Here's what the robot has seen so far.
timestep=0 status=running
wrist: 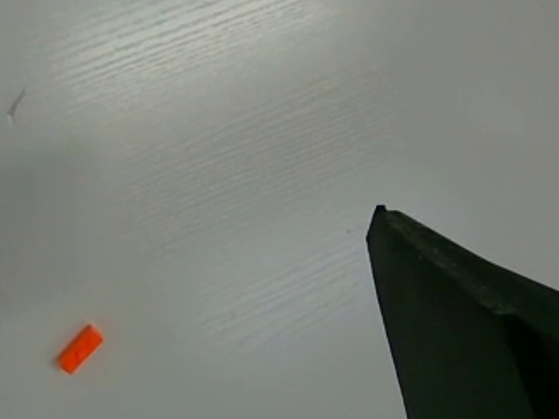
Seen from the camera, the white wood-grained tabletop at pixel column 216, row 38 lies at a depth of thirty-four centimetres.
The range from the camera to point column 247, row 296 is thirty-seven centimetres.
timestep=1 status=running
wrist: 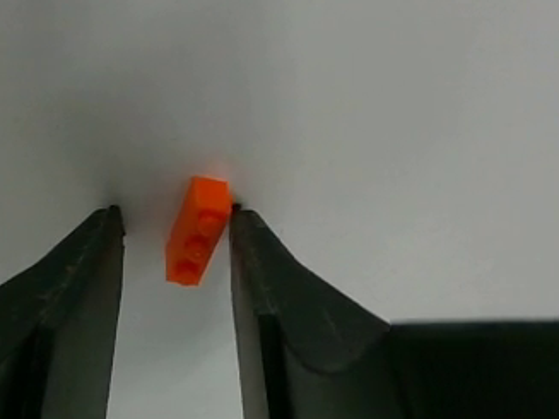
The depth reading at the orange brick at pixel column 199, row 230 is fourteen centimetres.
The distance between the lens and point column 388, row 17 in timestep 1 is twelve centimetres.
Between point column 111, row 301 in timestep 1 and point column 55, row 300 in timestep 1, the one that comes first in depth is point column 55, row 300 in timestep 1.
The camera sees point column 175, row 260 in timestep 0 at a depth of thirty-five centimetres.
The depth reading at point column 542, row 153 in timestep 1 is fifteen centimetres.
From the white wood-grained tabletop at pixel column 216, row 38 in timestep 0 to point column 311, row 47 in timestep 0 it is six centimetres.
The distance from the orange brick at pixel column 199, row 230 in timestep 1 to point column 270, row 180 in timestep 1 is two centimetres.
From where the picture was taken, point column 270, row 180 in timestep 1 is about fifteen centimetres away.
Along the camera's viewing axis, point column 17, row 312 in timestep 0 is thirty-two centimetres out.
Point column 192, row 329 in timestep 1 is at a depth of eighteen centimetres.
